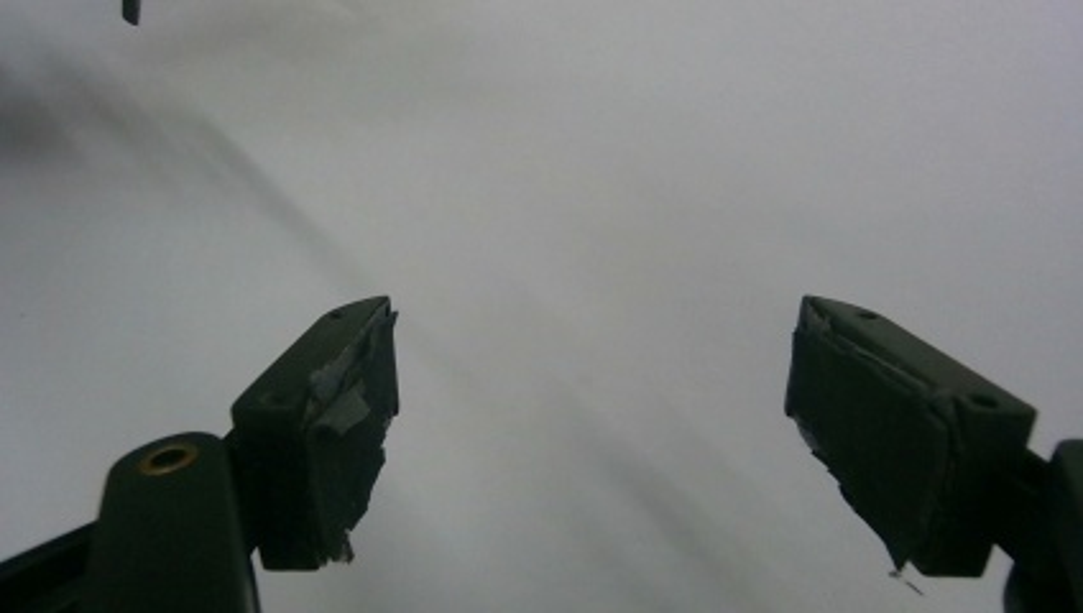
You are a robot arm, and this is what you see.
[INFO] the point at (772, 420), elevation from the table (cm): 0.0
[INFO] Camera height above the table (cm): 16.5
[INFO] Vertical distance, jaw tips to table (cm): 6.3
